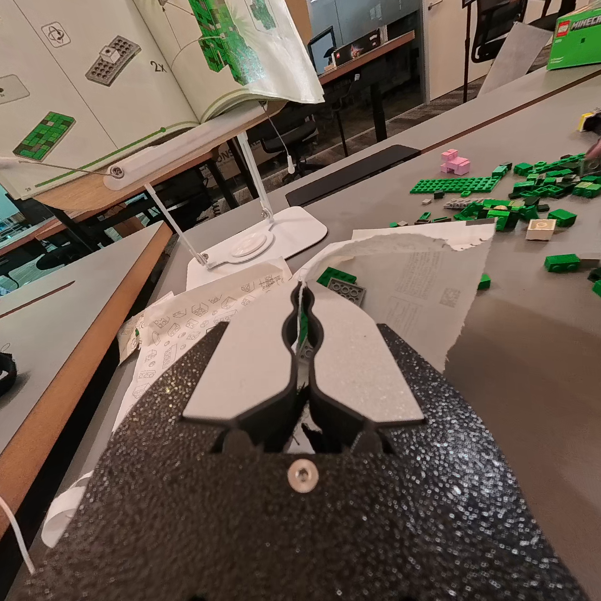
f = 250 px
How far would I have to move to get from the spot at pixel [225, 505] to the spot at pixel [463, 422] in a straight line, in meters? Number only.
0.057
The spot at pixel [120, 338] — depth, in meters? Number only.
0.336
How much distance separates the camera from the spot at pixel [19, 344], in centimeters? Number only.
34.3
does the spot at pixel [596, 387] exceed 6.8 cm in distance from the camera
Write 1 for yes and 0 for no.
1
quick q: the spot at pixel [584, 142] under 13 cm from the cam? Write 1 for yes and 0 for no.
0
